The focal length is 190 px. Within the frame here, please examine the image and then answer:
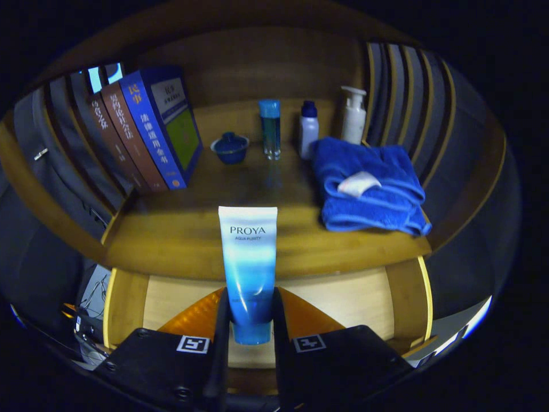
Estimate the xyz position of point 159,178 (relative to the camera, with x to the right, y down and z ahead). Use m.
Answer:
(-0.213, -0.063, 0.301)

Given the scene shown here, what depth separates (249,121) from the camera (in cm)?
39.5

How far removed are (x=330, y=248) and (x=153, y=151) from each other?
32.2cm

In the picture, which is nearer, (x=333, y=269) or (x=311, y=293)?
(x=333, y=269)

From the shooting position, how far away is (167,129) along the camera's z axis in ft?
0.825

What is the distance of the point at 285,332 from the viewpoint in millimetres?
73

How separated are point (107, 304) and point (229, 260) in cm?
27.6

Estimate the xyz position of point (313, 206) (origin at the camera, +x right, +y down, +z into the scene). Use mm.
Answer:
(60, 1, 287)

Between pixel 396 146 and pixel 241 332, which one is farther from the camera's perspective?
pixel 396 146

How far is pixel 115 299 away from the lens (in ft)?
0.617

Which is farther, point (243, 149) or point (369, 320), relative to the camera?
point (243, 149)

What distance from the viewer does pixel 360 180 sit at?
0.709ft

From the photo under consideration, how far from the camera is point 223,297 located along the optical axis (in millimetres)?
118

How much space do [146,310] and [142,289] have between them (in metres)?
0.052

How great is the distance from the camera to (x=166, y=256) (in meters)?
0.225

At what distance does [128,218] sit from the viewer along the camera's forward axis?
27.8 cm

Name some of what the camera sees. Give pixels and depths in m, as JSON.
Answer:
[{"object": "open drawer", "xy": [339, 297], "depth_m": 0.278}]

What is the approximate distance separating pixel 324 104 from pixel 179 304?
572 millimetres
